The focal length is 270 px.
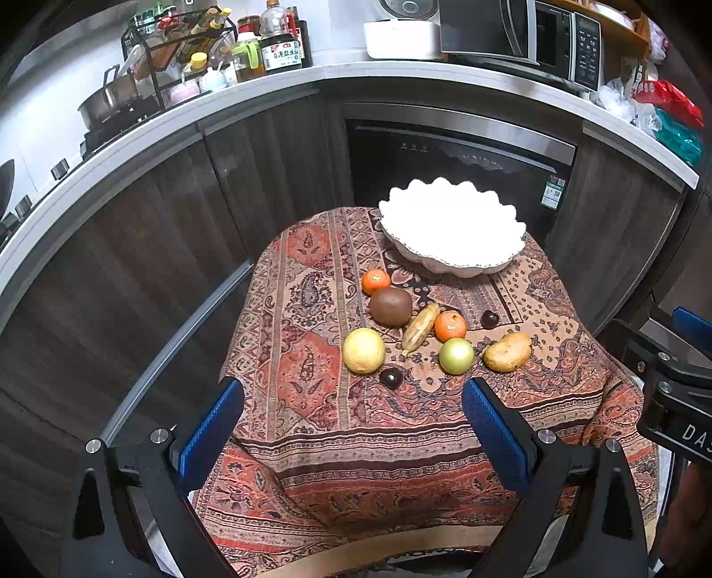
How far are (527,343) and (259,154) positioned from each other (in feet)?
2.020

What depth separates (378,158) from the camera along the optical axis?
686 mm

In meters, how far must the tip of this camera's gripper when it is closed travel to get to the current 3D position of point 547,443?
0.093

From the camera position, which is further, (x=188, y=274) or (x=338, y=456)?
(x=188, y=274)

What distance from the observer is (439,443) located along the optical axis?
289mm

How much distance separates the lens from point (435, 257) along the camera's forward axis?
39.3cm

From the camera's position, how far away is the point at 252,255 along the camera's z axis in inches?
24.68

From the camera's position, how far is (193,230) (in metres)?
0.452

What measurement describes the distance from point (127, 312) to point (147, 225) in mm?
161

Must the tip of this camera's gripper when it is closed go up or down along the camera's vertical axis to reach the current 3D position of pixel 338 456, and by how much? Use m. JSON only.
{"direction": "down", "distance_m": 0.149}

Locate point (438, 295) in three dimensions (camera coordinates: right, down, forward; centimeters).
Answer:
(14.3, -1.2, 43.9)

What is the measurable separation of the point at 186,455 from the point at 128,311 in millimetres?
473

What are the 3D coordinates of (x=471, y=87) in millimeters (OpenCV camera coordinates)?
(256, -461, 412)

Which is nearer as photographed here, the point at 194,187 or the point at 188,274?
the point at 194,187

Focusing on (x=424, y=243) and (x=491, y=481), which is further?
(x=424, y=243)

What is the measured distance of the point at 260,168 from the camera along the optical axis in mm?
535

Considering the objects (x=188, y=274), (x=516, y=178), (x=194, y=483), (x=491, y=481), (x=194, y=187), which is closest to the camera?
(x=194, y=483)

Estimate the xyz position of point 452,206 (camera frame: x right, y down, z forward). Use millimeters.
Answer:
(220, -210, 549)

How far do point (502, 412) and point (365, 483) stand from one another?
25.3 centimetres

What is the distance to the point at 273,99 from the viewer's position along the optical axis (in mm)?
463

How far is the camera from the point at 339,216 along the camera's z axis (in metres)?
0.606

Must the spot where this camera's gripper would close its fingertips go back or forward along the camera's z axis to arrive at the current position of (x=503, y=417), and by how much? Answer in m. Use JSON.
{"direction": "back", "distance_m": 0.051}

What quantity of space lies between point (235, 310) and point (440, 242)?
49.6 centimetres

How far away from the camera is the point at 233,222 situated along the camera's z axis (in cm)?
53.6

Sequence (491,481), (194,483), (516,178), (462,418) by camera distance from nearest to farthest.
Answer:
(194,483)
(491,481)
(462,418)
(516,178)

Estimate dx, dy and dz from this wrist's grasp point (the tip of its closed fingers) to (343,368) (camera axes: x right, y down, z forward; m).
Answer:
(-0.012, 0.056, 0.238)

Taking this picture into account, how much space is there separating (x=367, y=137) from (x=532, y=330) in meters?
0.617
